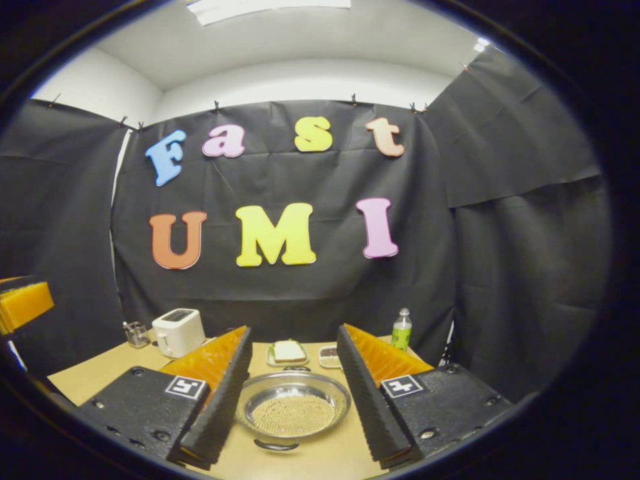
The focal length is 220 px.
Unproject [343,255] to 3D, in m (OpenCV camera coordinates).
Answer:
(0.107, 0.077, 0.979)

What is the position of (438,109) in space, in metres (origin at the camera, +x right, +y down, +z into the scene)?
(0.791, -0.932, 0.953)

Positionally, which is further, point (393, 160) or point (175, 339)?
point (393, 160)

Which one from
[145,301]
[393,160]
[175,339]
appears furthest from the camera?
[393,160]

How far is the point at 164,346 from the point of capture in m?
0.492

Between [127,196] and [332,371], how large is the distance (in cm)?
124.4

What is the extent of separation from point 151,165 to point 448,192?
159.8cm

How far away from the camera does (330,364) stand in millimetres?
601

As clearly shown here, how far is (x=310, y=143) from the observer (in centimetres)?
108.0

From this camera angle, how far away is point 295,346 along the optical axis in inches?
27.33

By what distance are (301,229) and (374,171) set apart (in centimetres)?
52.5

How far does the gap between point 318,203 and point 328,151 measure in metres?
0.354

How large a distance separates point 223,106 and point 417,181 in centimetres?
132.8

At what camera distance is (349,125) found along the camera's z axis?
1.112 metres

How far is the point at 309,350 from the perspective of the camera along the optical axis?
71.2 centimetres

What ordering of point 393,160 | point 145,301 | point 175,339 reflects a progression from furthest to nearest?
point 393,160 > point 145,301 > point 175,339

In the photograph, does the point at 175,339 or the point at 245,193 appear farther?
the point at 245,193

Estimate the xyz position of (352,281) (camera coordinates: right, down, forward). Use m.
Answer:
(0.151, 0.211, 0.960)

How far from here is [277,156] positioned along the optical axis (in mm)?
1050

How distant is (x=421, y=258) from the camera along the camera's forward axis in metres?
0.982

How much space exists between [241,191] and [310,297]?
2.190 feet

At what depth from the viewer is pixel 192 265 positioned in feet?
2.830

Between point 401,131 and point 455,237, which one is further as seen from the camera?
point 401,131
